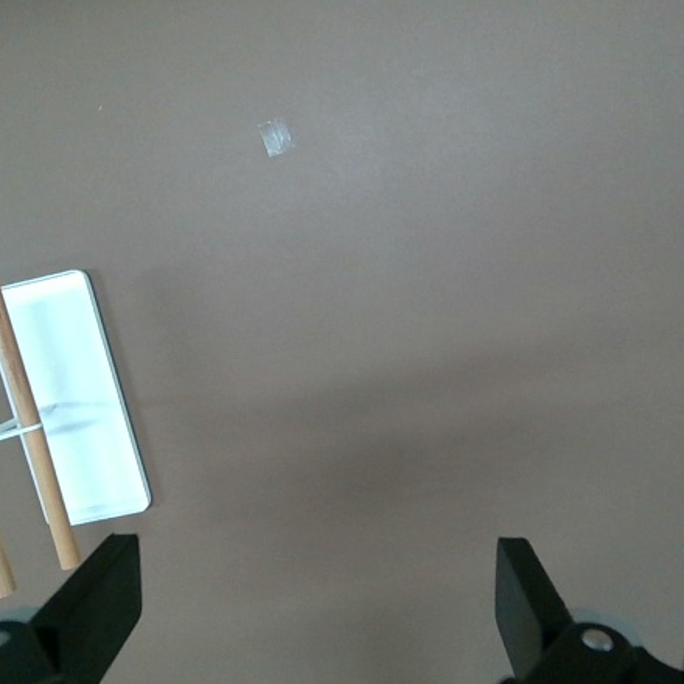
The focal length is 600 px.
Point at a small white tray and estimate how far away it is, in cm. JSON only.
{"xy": [55, 319], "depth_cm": 56.0}
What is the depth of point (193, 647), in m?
0.607
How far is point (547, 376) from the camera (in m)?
0.555
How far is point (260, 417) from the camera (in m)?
0.571
